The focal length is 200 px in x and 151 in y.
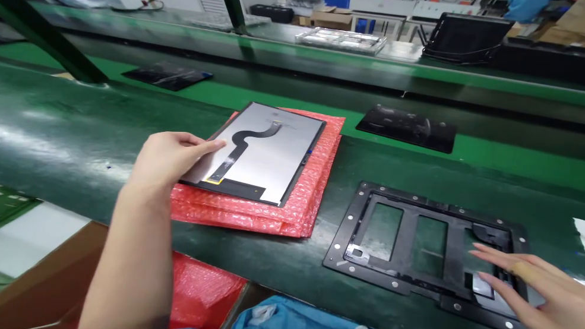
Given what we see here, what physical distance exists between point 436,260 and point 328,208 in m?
0.193

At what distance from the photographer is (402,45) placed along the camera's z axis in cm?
194.0

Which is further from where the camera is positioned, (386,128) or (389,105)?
(389,105)

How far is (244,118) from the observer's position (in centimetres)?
35.7

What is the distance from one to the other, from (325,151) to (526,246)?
14.90 inches

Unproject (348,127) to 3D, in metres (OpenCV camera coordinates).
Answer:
(0.139, -0.121, 0.474)

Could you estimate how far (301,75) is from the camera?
68.9 cm

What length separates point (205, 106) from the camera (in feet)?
1.879

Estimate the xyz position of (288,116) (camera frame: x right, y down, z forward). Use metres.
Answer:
(-0.005, -0.115, 0.369)

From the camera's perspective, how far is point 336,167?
0.393m

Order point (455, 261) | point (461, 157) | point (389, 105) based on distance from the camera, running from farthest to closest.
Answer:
1. point (389, 105)
2. point (461, 157)
3. point (455, 261)

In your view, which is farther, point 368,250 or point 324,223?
point 324,223

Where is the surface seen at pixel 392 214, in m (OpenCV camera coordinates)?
(0.174, 0.116, 0.316)

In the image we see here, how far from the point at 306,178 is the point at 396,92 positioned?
54.2 cm

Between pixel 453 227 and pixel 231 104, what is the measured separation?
2.038 ft

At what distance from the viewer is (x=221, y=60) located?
805mm

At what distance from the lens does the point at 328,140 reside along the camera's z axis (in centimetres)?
34.6

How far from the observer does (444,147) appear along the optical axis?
1.334ft

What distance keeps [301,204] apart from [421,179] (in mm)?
260

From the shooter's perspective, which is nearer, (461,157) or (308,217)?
(308,217)

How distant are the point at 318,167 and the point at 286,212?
4.02 inches

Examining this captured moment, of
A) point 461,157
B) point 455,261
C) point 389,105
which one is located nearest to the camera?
point 455,261

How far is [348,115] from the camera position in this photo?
0.510 m
